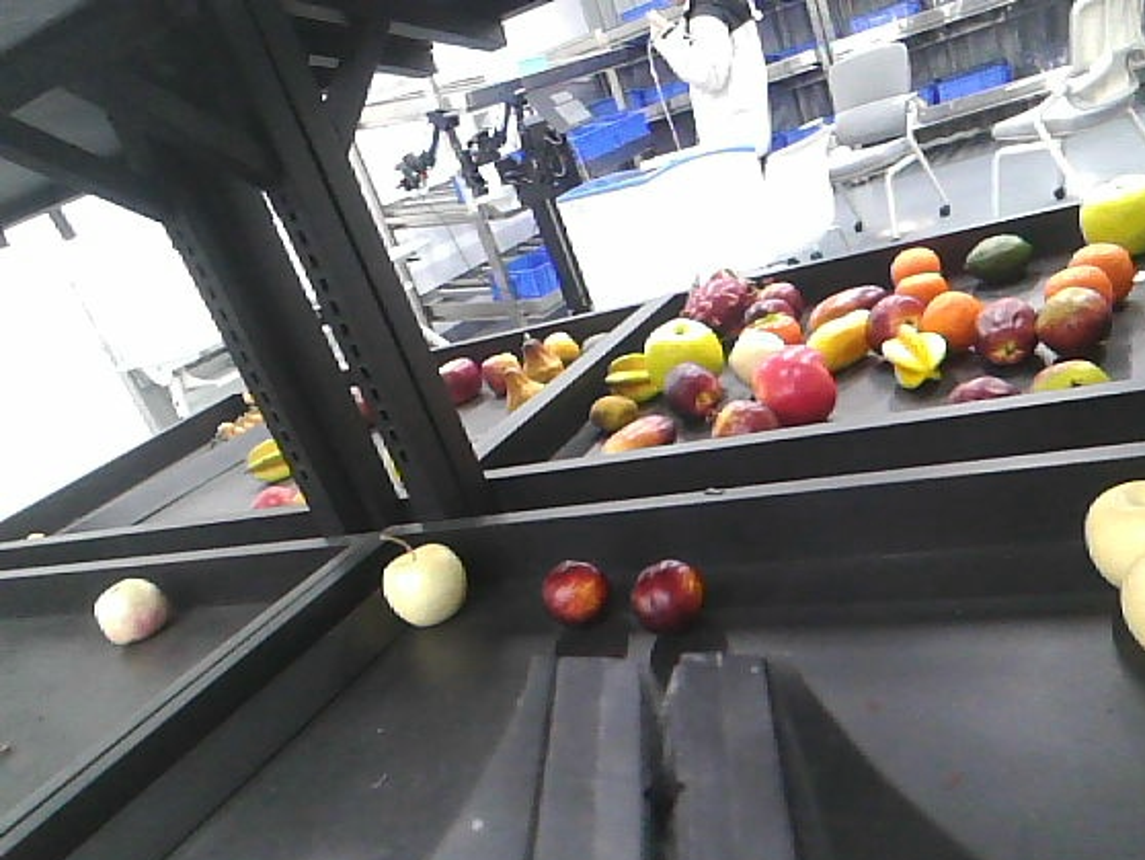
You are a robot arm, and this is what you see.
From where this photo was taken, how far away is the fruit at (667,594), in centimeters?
84.0 centimeters

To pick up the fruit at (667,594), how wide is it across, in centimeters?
6.4 centimeters

